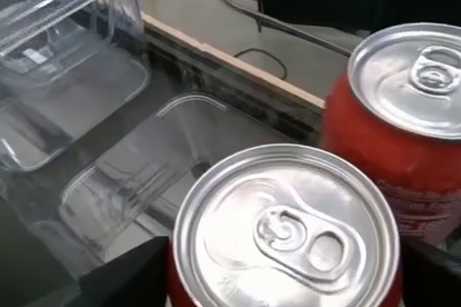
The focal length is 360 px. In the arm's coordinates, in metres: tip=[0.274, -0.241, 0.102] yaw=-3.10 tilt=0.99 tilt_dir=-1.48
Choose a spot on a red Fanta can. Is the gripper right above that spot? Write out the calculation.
Red Fanta can: pixel (287, 263)
Spot straight below the gripper: (281, 253)
Gap right in the image ≈ 0.000 m
Gap up in the image ≈ -0.014 m
Image right, in the arm's axes = (cos(yaw), sin(yaw)) = (cos(-3.10), sin(-3.10)) = (-0.999, -0.042)
Image up, in the arm's axes = (-sin(yaw), cos(yaw)) = (0.042, -0.999)
Move = gap right · image right + gap up · image up = 0.000 · (-0.999, -0.042) + (-0.014) · (0.042, -0.999) = (-0.001, 0.014) m
Target = tip + move = (0.274, -0.241) + (-0.001, 0.014) = (0.273, -0.227) m
Length of the move = √((-0.001)² + 0.014²) = 0.014 m
Lined up (within 0.02 m)? 0.014 < 0.02, so yes
